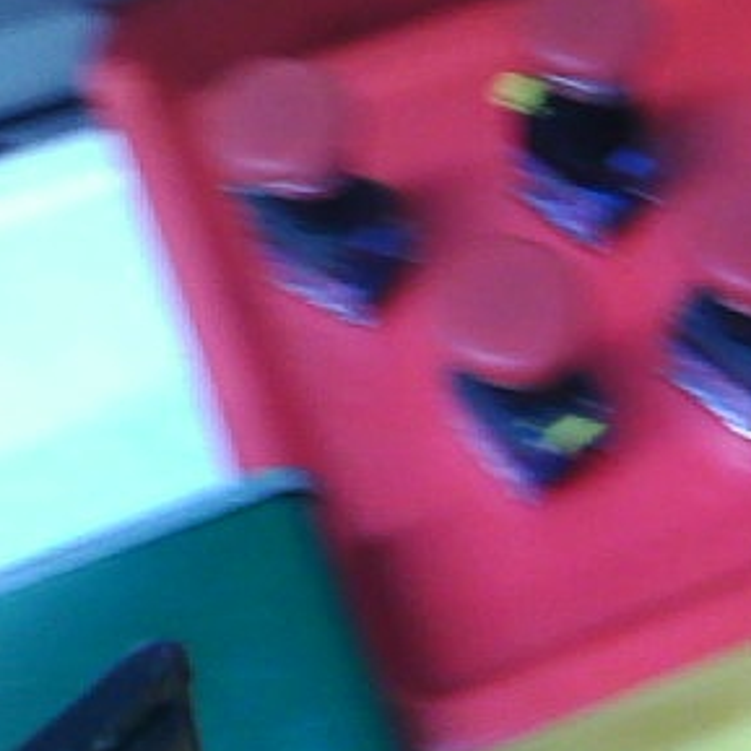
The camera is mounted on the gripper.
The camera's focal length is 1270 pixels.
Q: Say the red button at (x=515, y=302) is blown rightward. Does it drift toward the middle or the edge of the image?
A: The edge
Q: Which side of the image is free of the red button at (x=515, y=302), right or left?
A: Left
